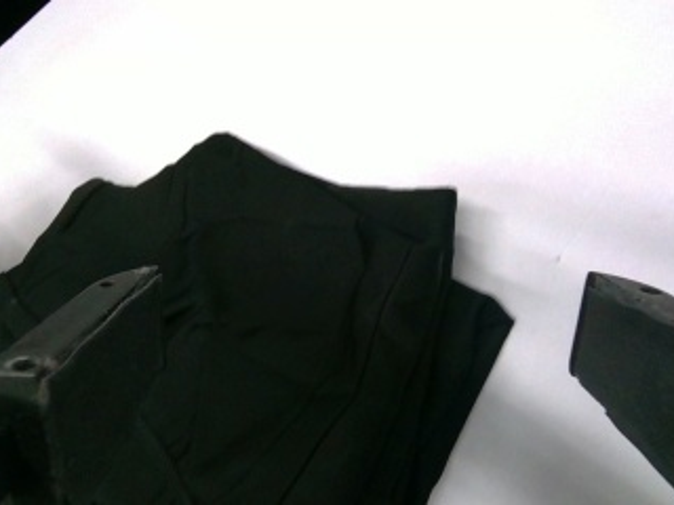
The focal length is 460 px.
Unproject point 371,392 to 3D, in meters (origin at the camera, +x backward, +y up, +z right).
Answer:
(-0.150, -0.046, 0.011)

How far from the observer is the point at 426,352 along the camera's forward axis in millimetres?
150

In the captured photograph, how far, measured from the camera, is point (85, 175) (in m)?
0.295

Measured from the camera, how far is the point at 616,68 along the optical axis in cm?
18.2

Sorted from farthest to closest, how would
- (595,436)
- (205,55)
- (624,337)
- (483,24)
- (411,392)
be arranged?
(205,55)
(483,24)
(411,392)
(595,436)
(624,337)

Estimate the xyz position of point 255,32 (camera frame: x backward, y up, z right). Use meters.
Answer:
(-0.301, 0.146, -0.054)

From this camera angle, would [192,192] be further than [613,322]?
Yes

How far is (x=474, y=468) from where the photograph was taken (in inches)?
5.17

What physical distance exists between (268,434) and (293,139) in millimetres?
143

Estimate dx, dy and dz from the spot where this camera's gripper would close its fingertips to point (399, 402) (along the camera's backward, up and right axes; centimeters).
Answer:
(-3.3, -4.1, 1.5)

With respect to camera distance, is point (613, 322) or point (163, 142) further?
point (163, 142)

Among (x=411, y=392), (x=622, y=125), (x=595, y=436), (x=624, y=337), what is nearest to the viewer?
(x=624, y=337)

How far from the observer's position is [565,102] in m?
0.182

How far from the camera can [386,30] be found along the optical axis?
249mm

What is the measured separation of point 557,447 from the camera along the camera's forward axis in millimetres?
127

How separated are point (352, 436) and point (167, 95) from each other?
259mm

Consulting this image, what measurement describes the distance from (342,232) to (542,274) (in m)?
0.076

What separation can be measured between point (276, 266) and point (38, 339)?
12.9 cm

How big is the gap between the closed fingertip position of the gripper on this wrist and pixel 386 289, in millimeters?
55

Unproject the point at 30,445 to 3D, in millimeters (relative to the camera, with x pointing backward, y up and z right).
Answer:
(-55, -24, -38)

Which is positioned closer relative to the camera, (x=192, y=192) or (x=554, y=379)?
(x=554, y=379)

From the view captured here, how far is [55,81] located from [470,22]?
35.5cm

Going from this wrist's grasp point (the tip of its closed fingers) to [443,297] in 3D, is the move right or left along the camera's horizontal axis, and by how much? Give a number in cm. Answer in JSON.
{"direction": "right", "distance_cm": 3.1}

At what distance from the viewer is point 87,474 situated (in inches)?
2.41

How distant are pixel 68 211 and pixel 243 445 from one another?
179 millimetres

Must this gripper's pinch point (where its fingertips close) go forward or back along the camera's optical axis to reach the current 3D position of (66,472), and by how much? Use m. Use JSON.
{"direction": "back", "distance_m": 0.056}

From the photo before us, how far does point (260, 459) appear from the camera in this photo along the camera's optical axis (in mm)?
151
